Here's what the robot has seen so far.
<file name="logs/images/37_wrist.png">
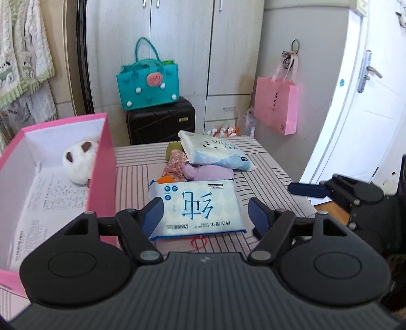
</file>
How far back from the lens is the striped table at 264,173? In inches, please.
14.9
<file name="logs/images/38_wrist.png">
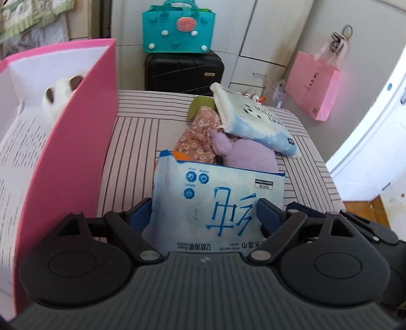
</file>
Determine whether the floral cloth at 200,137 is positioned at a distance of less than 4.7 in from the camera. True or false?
false
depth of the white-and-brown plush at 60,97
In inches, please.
6.2
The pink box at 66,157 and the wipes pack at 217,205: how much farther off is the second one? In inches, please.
1.8
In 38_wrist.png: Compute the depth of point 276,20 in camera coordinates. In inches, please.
30.6
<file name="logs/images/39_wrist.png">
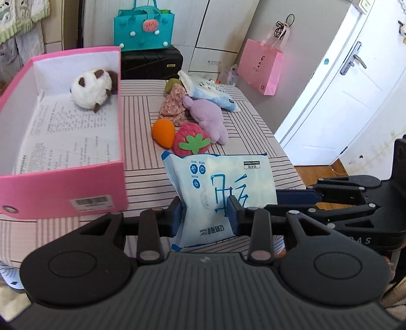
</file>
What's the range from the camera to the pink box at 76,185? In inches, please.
5.9
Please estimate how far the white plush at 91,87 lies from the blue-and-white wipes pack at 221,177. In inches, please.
11.0
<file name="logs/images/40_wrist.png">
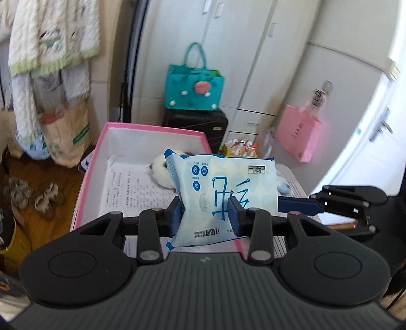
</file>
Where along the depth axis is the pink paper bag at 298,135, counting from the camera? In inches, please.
40.6
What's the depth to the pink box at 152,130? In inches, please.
14.4
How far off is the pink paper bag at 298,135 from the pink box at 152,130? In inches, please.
37.2
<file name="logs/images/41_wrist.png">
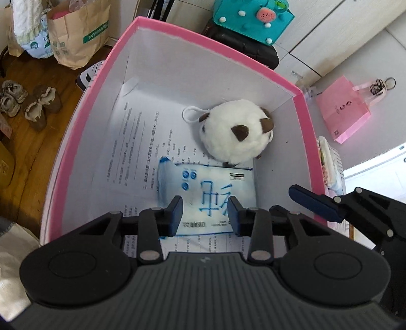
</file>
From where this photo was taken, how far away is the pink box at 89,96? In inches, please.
3.5
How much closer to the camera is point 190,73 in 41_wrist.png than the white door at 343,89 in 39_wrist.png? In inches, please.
23.8
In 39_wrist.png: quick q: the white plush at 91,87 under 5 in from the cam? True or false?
false
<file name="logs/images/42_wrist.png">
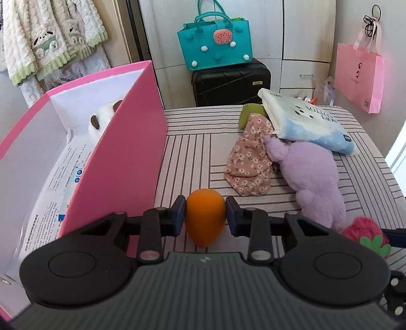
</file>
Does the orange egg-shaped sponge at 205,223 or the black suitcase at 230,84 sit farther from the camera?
black suitcase
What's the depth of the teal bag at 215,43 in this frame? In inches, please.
26.4
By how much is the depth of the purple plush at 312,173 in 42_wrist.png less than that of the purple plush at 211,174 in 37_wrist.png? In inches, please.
5.7
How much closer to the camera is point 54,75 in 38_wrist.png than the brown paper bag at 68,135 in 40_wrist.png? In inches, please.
25.4
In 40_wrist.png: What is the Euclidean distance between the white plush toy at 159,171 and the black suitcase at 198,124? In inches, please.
26.4
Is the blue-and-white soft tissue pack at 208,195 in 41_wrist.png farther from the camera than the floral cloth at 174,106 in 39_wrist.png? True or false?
false
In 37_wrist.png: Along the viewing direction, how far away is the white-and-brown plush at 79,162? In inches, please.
10.3
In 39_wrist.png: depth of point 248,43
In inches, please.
38.5
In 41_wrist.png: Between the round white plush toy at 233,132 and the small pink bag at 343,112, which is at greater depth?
small pink bag
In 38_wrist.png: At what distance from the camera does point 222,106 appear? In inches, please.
8.7
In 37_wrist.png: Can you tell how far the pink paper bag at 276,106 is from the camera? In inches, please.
36.1
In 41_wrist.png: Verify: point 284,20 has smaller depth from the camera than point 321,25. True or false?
true
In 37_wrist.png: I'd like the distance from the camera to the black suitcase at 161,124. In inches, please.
36.0
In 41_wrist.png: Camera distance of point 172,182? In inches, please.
7.3
